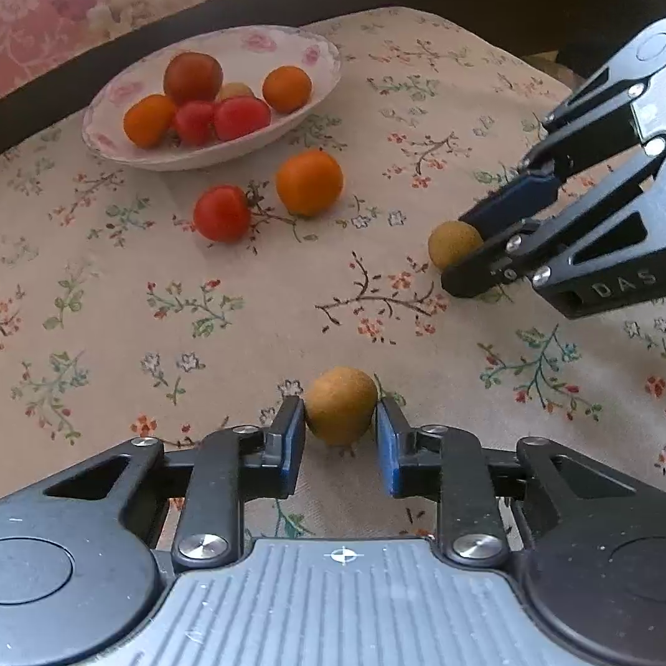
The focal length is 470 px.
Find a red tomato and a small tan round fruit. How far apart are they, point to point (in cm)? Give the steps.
Red tomato: at (221, 212), depth ~ 21.8 cm
Small tan round fruit: at (341, 406), depth ~ 14.8 cm
Difference in the image plane ~ 9.7 cm
Depth difference = 21.8 - 14.8 = 7.0 cm
Distance = sqrt(difference in the image plane**2 + depth difference**2) = sqrt(9.7**2 + 7.0**2) = 12.0 cm
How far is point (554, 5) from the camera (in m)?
0.503
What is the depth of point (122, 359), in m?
0.195
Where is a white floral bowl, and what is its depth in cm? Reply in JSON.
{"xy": [319, 61], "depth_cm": 29.8}
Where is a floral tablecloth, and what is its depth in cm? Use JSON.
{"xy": [32, 317], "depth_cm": 21.2}
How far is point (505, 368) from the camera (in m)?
0.183
